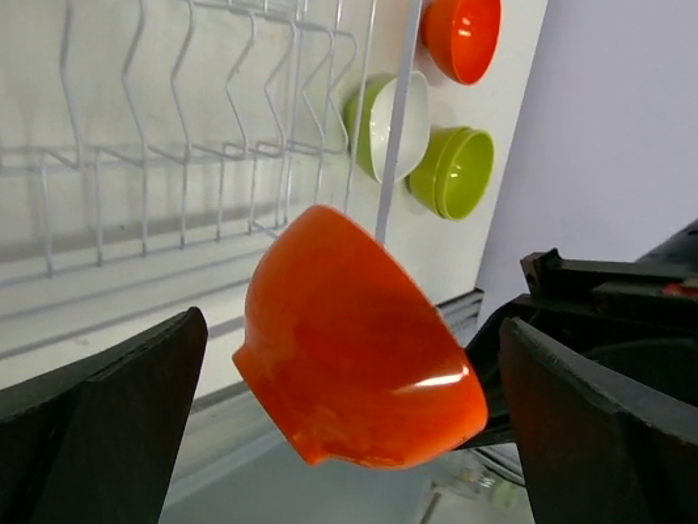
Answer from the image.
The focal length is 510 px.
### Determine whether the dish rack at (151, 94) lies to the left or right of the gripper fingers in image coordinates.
Left.

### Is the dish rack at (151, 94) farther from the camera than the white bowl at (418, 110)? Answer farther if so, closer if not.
Closer.

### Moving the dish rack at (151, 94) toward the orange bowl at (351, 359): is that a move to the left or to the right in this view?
Right.

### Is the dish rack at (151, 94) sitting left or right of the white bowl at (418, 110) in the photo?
Left.

